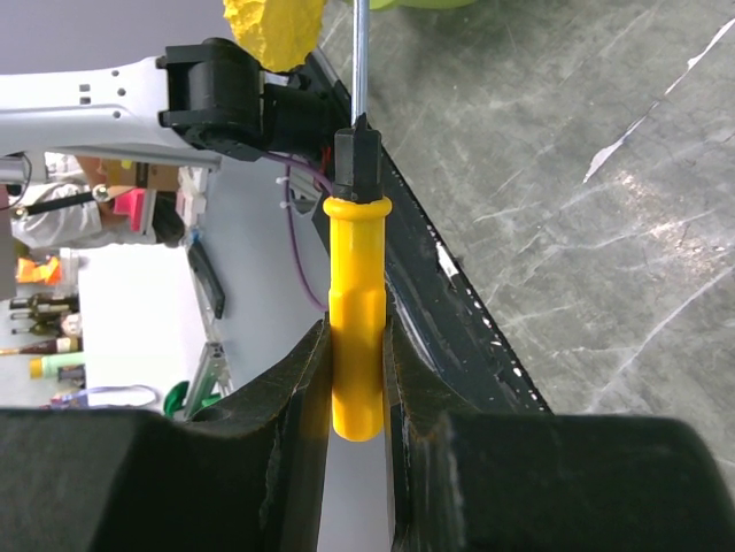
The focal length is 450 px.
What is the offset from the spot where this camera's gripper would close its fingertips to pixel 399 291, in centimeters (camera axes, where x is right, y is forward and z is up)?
(2.4, 22.5, 0.4)

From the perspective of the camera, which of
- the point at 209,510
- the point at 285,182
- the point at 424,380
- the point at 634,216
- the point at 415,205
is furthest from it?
the point at 285,182

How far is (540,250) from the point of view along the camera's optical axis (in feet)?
0.88

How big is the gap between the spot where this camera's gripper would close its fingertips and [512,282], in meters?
0.16

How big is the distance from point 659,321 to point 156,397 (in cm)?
238.6

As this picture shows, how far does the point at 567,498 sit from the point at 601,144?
0.25 meters

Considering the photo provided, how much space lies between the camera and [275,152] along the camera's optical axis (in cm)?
45.0

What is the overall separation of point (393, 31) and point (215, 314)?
546 mm

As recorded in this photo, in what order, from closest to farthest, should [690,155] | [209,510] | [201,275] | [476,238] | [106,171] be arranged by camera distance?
1. [209,510]
2. [690,155]
3. [476,238]
4. [201,275]
5. [106,171]

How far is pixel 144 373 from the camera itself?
2228 mm

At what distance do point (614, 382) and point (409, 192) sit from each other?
0.20 m

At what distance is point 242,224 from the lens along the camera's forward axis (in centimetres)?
67.2

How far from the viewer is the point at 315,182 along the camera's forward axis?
0.47 meters

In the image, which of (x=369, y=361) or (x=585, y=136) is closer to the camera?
(x=369, y=361)

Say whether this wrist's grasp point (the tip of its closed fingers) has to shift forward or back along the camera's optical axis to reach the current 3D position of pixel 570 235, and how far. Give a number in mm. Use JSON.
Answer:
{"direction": "forward", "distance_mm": 103}

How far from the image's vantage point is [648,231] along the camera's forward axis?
218 millimetres

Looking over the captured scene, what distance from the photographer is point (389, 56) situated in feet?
1.25

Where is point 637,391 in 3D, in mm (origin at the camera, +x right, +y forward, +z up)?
(131, 224, -59)

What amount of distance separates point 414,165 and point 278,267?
270mm

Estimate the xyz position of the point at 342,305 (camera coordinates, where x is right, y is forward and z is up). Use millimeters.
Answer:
(-10, 128, -9)

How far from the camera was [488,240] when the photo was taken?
30.0 cm

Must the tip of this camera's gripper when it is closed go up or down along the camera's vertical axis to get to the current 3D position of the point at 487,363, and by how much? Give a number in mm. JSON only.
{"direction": "down", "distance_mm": 42}

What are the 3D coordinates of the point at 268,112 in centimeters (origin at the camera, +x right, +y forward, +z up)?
(-9.7, 40.2, 14.4)

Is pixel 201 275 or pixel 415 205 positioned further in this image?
pixel 201 275

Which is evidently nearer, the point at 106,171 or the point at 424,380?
the point at 424,380

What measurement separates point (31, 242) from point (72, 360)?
1139mm

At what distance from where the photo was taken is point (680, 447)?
0.106 feet
